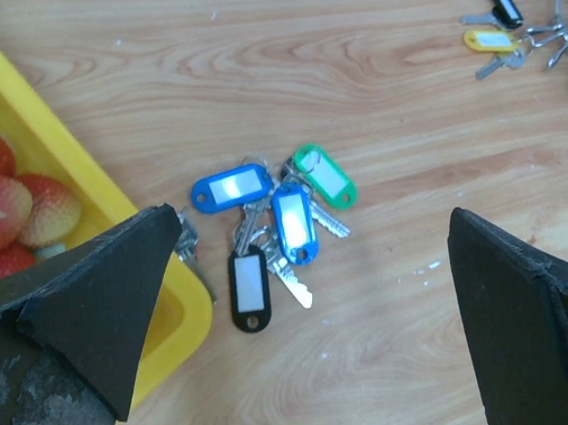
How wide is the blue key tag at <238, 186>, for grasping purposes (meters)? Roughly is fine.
About 0.02 meters, judging by the image.
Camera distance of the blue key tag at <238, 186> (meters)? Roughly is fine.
Around 0.28 meters.
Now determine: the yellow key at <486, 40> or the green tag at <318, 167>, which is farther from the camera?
The more distant is the yellow key.
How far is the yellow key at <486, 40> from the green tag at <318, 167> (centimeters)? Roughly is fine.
18 centimeters or so.
